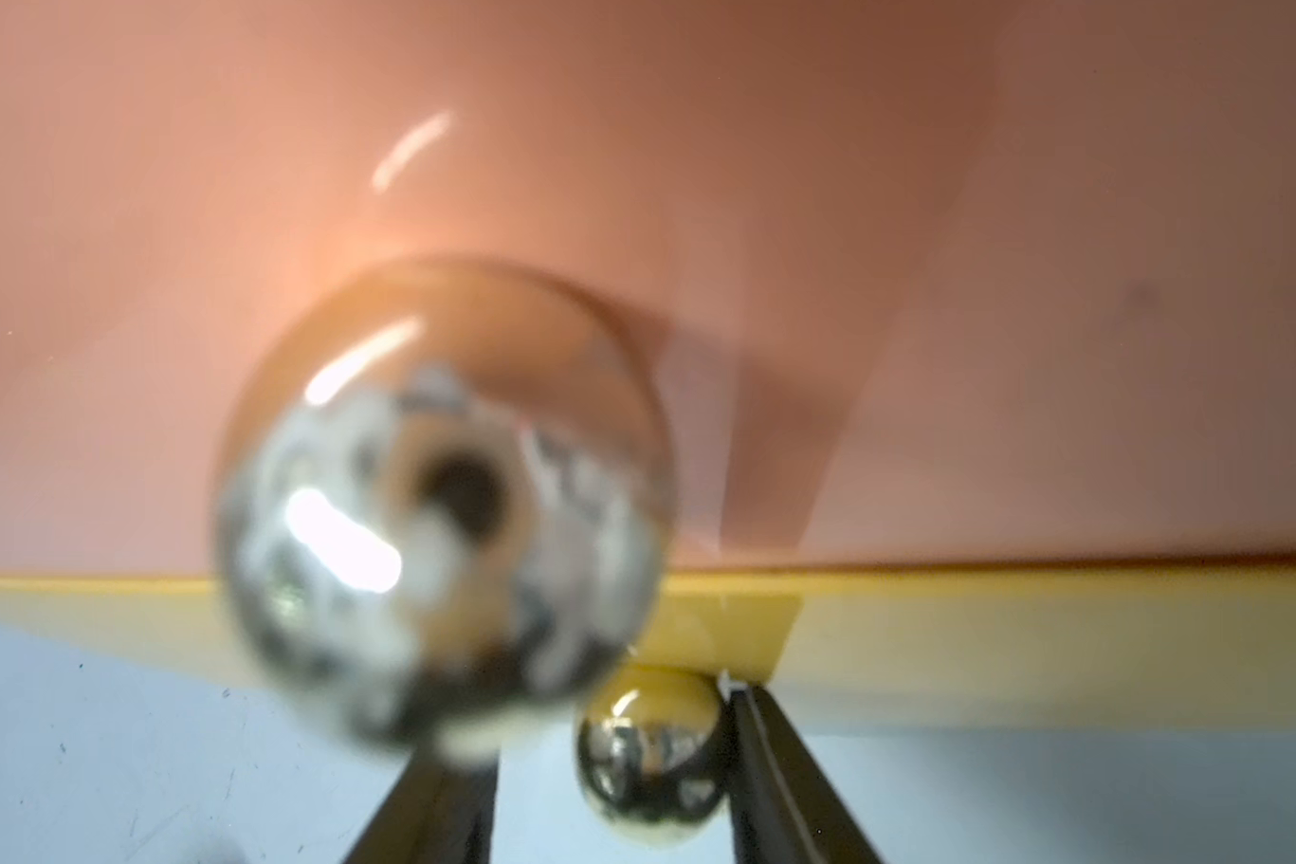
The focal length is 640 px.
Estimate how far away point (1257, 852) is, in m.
0.167
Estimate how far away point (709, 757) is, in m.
0.083
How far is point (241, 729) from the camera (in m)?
0.242
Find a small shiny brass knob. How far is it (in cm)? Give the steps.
Location: (653, 750)
Edges: (576, 749), (729, 765)
Size in pixels = √((729 − 576)² + (765 − 749)²) = 154 px
Actual size ≈ 2.0 cm
Depth = focal length × actual size / size in pixels = 640 × 2.0 / 154 = 8.3 cm
